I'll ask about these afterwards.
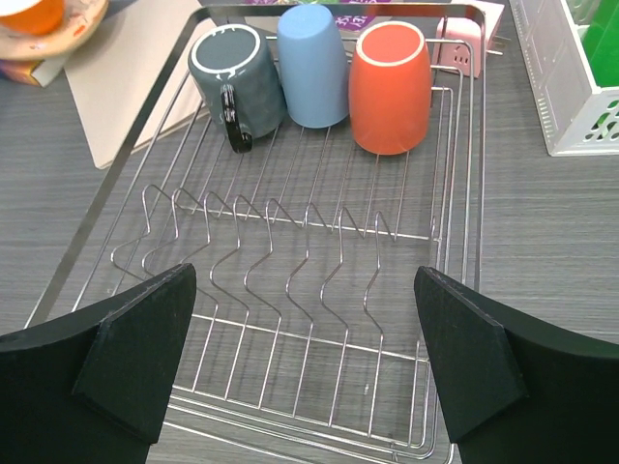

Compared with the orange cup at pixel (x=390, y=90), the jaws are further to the left in the image.
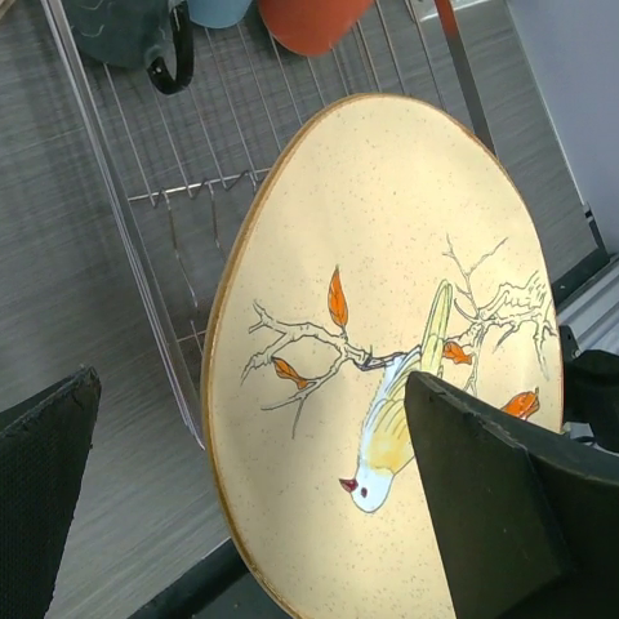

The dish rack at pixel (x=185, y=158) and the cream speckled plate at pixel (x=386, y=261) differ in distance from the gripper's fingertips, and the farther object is the dish rack.
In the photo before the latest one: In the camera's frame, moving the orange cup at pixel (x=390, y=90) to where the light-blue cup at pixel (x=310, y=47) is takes 69 mm left, 48 mm up and 19 mm forward.
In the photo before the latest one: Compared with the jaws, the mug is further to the left in the image.
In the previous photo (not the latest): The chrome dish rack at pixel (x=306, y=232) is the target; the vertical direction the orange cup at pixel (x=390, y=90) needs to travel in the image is down.
